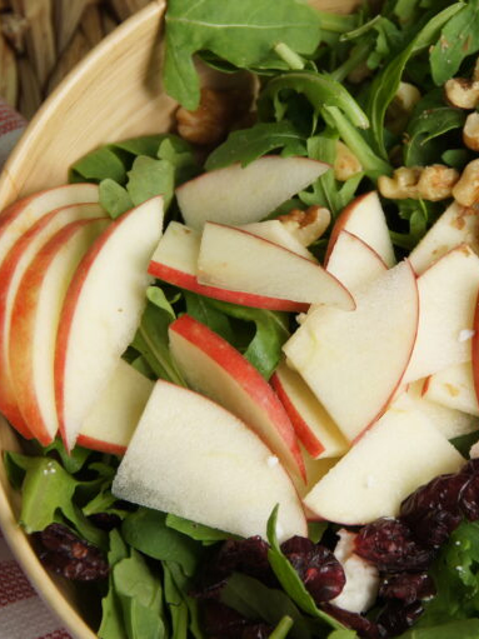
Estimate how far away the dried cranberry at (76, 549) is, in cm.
105.7
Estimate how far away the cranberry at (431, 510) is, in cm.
104.7
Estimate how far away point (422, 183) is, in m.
1.09
